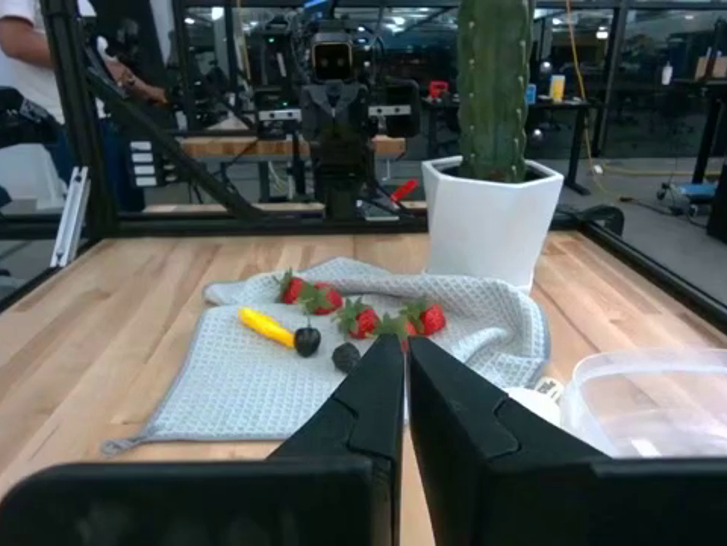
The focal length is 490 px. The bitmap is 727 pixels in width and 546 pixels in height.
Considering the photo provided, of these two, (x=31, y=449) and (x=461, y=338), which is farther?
(x=461, y=338)

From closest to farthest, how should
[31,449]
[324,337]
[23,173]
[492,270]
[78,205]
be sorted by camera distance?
[31,449] → [324,337] → [492,270] → [78,205] → [23,173]

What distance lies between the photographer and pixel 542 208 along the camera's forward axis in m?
0.476

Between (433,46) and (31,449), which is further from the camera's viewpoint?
(433,46)

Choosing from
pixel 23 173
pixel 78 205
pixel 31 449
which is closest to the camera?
pixel 31 449

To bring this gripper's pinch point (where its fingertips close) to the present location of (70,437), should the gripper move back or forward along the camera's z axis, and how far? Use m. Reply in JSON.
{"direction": "forward", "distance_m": 0.231}

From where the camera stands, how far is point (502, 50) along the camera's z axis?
435 millimetres

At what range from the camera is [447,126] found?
4255mm

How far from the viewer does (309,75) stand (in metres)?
0.592

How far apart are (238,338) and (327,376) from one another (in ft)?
0.323

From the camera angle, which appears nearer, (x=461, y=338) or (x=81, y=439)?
(x=81, y=439)

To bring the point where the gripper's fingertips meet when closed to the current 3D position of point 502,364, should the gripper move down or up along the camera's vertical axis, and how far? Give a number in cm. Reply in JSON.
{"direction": "down", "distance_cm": 5.8}

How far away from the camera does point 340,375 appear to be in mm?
404

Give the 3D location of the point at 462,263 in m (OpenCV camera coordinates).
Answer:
(0.100, -0.010, 0.496)

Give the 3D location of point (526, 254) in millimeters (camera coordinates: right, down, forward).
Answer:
(163, -19, 491)

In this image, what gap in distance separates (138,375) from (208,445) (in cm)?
11.4

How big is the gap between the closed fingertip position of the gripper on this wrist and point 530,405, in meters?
0.285

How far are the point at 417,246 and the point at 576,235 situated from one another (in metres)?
0.247

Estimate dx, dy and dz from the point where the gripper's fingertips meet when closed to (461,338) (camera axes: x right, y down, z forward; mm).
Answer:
(72, 38, 311)

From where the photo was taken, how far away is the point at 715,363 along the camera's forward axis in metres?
0.419

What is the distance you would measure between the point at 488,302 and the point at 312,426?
41.5 cm

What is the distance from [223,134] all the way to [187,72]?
15.65 inches

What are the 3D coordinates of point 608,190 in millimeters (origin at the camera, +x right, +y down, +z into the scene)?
(2144, -723, 4271)

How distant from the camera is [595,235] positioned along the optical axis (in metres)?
0.712

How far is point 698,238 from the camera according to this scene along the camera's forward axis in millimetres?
3229

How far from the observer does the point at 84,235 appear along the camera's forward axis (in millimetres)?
717

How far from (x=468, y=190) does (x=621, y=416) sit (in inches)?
8.92
